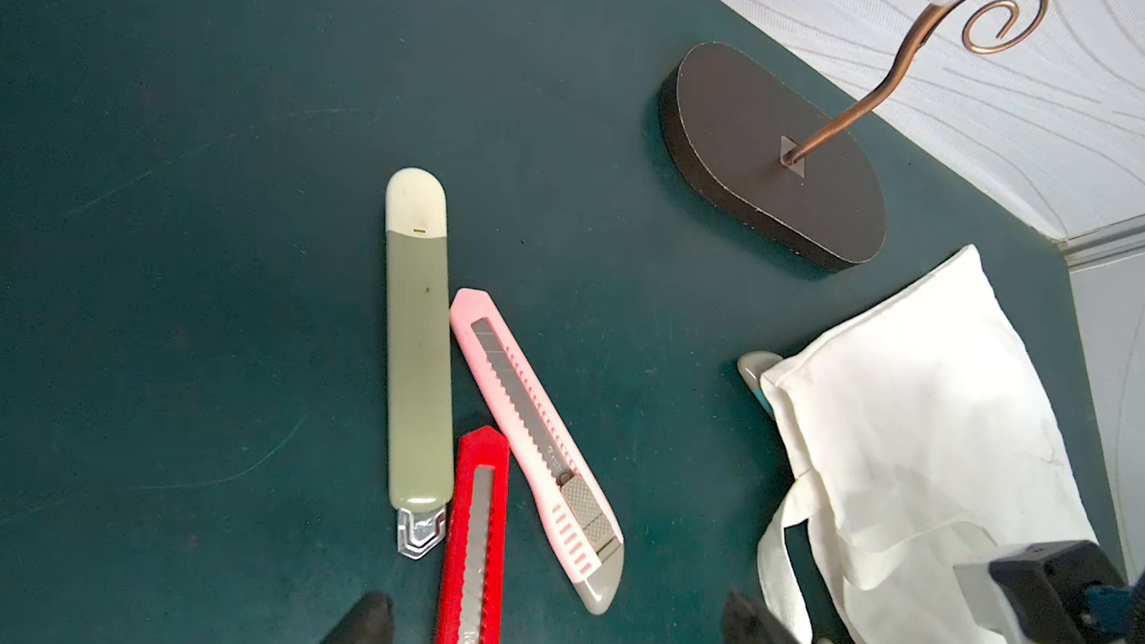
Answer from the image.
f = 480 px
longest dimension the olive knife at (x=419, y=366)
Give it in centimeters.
16.5
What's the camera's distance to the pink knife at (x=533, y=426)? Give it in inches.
9.2
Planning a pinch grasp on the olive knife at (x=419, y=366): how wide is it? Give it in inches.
1.1
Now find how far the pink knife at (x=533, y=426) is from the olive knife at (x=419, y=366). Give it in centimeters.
6.0
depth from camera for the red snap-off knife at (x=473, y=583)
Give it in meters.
0.206
